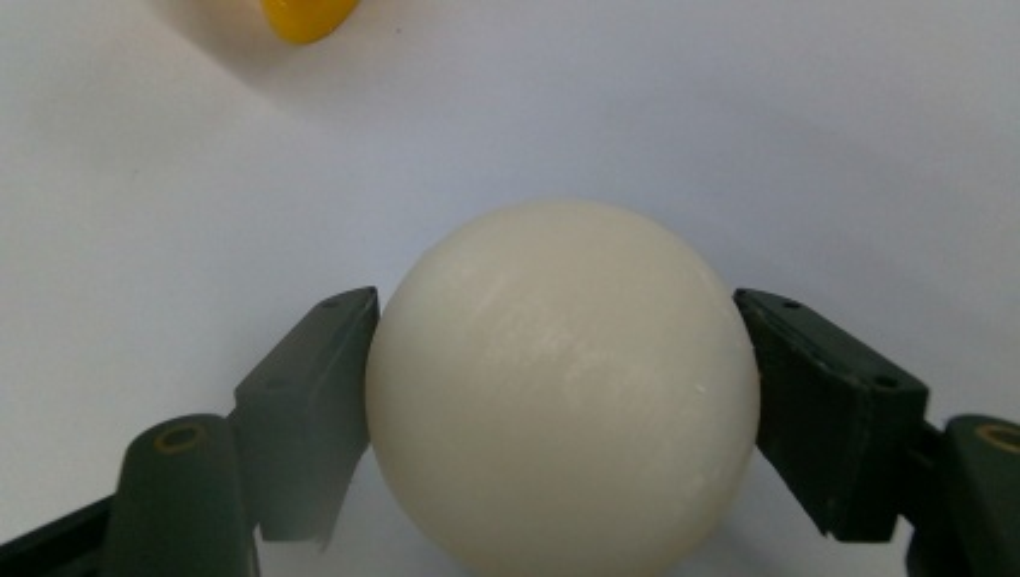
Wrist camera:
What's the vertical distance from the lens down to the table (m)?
Around 0.140 meters
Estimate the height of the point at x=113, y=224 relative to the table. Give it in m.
Around 0.000 meters
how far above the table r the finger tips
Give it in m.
Around 0.031 meters
